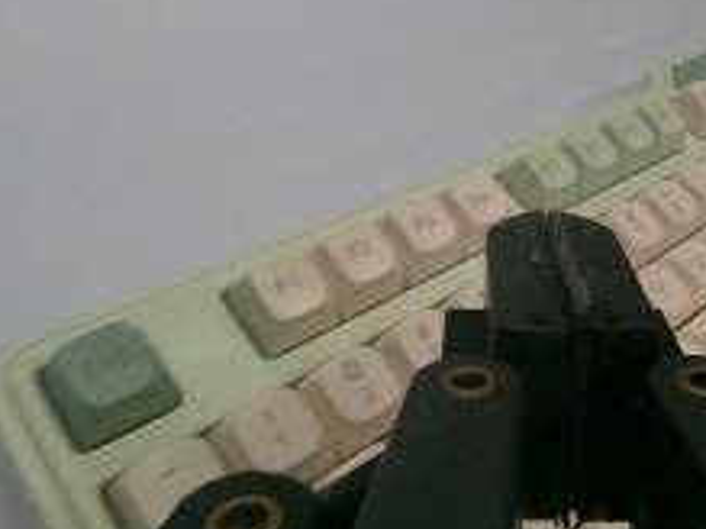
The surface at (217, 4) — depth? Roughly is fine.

Approx. 298 mm.

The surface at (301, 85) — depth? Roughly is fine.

Approx. 268 mm.

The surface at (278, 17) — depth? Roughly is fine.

Approx. 297 mm.

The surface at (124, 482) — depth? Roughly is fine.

Approx. 124 mm.

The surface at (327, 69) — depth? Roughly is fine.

Approx. 277 mm.

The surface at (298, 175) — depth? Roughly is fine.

Approx. 234 mm.

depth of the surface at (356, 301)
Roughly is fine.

Approx. 158 mm.

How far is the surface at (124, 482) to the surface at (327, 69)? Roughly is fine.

Approx. 192 mm.

